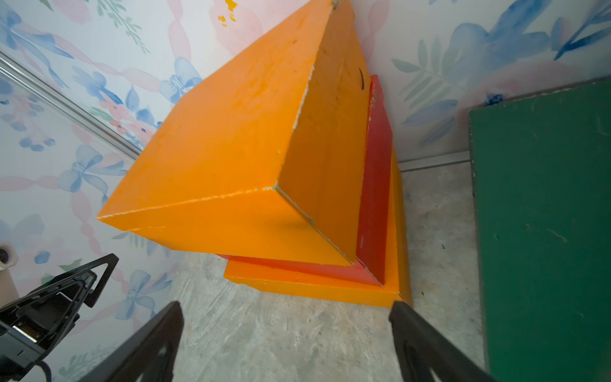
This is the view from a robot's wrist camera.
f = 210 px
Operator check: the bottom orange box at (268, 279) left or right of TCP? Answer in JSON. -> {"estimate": "left"}
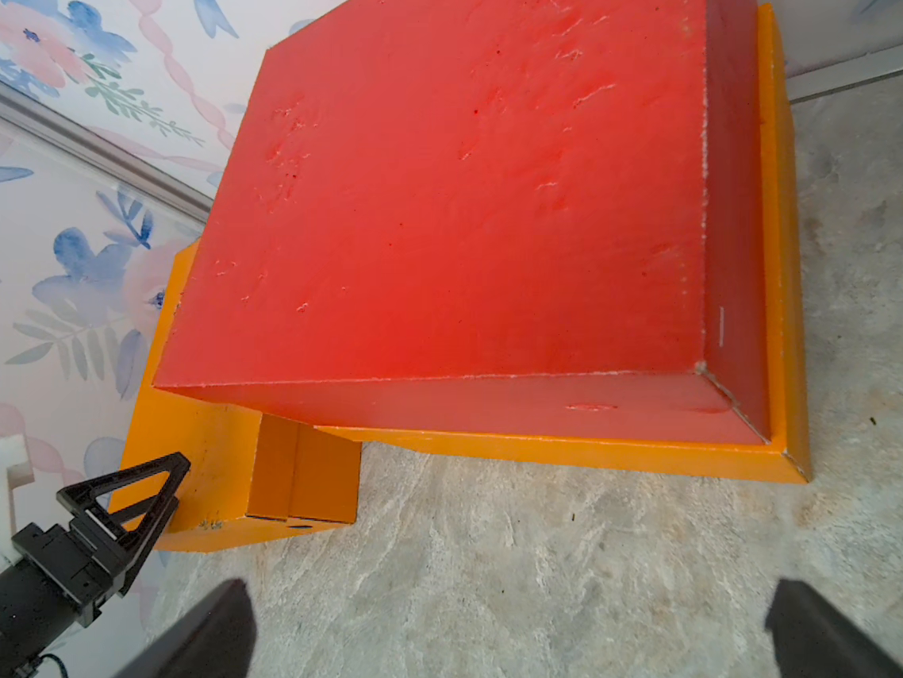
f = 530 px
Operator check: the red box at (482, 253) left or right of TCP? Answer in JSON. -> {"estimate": "left"}
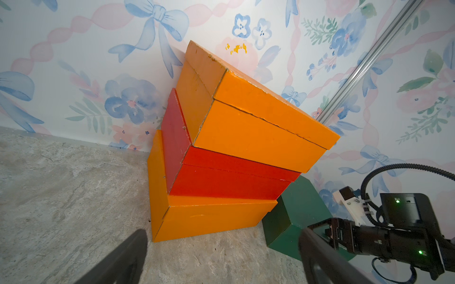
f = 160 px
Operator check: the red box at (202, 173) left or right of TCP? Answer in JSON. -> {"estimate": "left"}
